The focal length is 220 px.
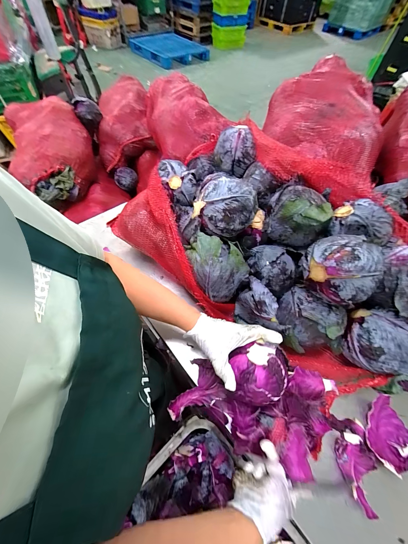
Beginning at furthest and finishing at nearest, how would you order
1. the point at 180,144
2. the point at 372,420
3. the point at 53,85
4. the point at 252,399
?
the point at 53,85, the point at 180,144, the point at 372,420, the point at 252,399

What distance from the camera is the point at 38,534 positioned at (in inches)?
5.74

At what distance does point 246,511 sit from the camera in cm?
30.4

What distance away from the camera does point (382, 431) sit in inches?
16.78

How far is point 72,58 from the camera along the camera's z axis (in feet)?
5.509

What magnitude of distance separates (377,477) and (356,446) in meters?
0.059

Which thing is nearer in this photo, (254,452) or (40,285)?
(40,285)

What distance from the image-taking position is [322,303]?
42.9 centimetres

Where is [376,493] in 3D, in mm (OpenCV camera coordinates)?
(305, 393, 386)

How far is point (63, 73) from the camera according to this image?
1712mm

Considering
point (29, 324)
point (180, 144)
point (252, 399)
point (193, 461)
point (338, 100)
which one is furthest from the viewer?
point (180, 144)

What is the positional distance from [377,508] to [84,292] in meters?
0.590

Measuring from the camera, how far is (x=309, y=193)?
0.469m

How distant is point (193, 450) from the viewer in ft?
1.993

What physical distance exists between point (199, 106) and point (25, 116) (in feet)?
2.960

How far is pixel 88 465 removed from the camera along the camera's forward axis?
179 mm

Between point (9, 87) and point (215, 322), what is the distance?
6.965ft

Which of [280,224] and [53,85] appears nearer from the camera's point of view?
[280,224]

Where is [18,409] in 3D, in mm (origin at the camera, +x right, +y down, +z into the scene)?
(-132, 98, 155)

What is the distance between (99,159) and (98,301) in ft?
4.102

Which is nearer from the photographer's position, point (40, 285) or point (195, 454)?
point (40, 285)

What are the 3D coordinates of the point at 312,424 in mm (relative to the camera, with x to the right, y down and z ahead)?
(211, 297, 423)

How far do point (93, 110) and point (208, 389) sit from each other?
1.310m
